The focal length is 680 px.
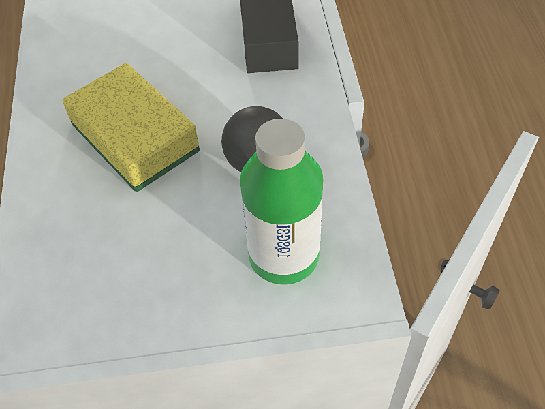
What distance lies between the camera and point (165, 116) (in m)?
0.569

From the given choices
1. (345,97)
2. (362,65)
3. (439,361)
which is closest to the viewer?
(345,97)

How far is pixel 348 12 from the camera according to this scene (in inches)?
54.22

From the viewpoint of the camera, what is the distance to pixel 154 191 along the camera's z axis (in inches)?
22.26

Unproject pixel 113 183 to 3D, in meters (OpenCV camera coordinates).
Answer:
(-0.133, -0.017, 0.571)

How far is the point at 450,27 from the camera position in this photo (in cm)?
134.2

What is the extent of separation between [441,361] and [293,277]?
20.54 inches

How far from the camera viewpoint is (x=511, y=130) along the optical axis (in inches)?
46.65

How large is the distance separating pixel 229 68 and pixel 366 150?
548mm

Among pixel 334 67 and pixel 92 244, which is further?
pixel 334 67

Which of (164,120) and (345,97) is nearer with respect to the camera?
(164,120)

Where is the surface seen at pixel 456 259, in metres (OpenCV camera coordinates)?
(0.139, 0.042, 0.519)

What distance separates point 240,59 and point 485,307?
0.375 metres

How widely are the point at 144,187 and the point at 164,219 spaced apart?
3.7cm

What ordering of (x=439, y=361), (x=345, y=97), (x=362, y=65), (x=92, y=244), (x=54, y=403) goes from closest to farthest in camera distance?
(x=54, y=403)
(x=92, y=244)
(x=345, y=97)
(x=439, y=361)
(x=362, y=65)

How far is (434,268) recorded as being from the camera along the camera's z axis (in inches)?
40.64

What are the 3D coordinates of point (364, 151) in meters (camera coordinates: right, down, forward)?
(0.155, -0.089, 1.149)

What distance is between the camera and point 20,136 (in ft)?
1.984

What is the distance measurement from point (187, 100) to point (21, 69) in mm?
169

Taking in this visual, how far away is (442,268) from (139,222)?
1.990ft

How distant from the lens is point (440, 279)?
1.672 feet

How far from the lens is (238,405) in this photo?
0.552 m

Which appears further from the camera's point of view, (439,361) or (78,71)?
(439,361)
